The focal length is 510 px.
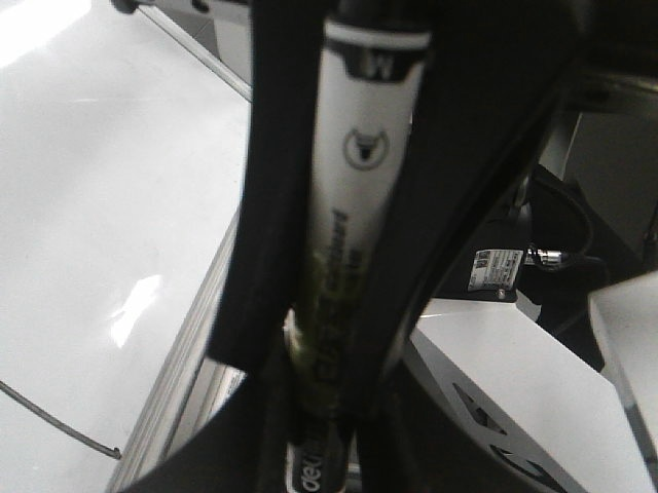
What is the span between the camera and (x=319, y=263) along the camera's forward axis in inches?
3.21

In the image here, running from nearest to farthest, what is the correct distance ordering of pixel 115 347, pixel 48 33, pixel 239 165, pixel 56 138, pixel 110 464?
pixel 110 464
pixel 115 347
pixel 56 138
pixel 48 33
pixel 239 165

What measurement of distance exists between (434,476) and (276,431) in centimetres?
2.4

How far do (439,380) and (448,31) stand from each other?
43.3 cm

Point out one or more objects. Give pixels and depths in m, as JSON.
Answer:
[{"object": "barcode label", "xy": [499, 269], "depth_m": 0.426}, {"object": "marker", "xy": [355, 205], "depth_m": 0.076}]

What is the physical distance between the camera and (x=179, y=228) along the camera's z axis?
1.102ft

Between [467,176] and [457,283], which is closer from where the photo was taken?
[467,176]

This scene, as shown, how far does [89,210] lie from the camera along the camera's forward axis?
0.297m

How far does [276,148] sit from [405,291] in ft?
0.096

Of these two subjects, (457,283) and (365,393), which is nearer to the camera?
(365,393)

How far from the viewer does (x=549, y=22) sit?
6.6 centimetres

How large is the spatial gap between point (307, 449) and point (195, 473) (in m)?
0.035

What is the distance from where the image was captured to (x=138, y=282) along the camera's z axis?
29.3 centimetres

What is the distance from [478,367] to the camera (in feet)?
1.399

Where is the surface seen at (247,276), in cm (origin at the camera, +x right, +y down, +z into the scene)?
(-1.3, 0.8, 7.7)

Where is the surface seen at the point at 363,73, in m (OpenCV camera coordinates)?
(0.004, -0.019, 0.064)

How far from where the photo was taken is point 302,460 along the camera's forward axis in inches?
3.78

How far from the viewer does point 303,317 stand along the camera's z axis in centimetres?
8.7
